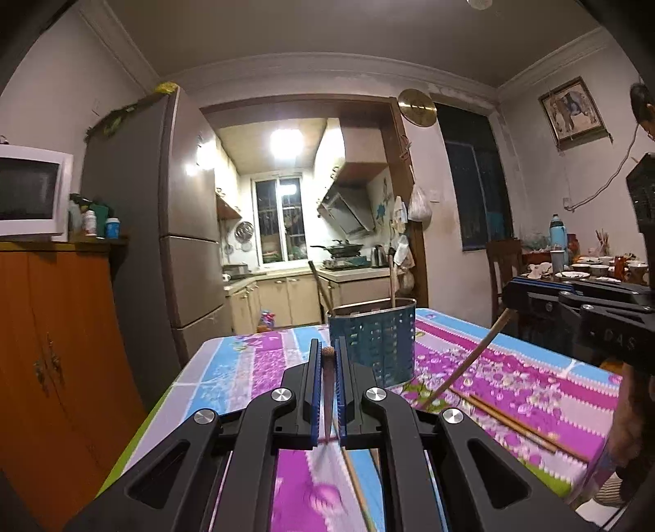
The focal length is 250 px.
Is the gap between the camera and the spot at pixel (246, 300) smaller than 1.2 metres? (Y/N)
N

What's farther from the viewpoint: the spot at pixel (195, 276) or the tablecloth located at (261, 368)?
The spot at pixel (195, 276)

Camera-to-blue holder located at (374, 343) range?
0.369 metres

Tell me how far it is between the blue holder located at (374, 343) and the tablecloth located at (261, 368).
0.275 metres

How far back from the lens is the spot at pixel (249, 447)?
0.055 metres

